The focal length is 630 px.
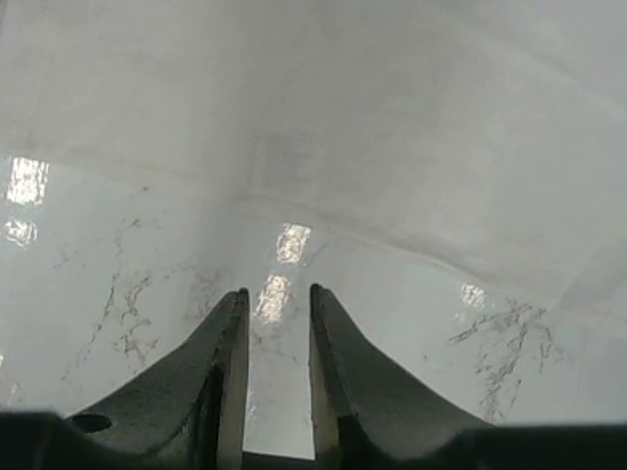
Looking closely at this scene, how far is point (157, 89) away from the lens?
0.252 metres

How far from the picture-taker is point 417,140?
28.6 centimetres

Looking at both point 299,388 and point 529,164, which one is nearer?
point 529,164

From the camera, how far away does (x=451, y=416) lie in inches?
3.21

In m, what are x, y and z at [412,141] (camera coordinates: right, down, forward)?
(0.045, -0.042, 0.286)

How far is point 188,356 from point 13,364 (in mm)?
232

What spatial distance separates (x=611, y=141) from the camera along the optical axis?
1.009 feet

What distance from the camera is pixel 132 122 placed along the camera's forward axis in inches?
10.04

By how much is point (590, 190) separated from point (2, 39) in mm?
275

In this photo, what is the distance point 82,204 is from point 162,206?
0.034 meters

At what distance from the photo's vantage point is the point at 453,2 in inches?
10.33

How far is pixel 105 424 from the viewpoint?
7.2 cm

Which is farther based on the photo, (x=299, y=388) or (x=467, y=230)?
(x=299, y=388)

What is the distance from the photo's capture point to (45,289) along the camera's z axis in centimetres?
27.9

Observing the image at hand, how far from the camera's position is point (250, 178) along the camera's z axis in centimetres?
27.7

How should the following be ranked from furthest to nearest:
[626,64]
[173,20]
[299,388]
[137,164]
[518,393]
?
[518,393]
[299,388]
[626,64]
[137,164]
[173,20]

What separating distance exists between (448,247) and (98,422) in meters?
0.259

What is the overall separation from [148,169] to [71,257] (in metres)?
0.054

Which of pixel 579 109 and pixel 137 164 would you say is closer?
pixel 137 164

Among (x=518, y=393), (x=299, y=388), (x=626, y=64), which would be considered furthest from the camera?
(x=518, y=393)

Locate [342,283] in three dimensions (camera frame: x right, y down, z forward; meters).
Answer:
(0.014, 0.024, 0.310)

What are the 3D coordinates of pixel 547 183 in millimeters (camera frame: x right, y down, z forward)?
(113, -25, 310)
